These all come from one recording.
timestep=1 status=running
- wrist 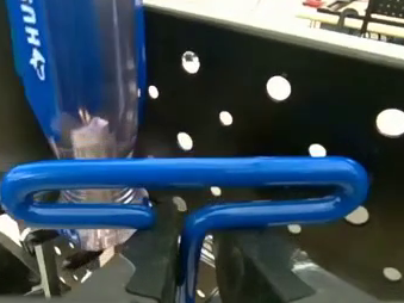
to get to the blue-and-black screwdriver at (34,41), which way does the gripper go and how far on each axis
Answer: 4.8 centimetres left; 4.6 centimetres up; 2.1 centimetres forward
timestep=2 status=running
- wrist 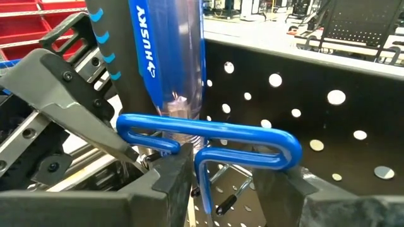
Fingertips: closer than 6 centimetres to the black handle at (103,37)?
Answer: No
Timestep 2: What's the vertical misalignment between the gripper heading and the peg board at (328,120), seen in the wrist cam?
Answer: 1.4 centimetres up
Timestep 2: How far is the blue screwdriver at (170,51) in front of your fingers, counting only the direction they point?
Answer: 1.3 centimetres
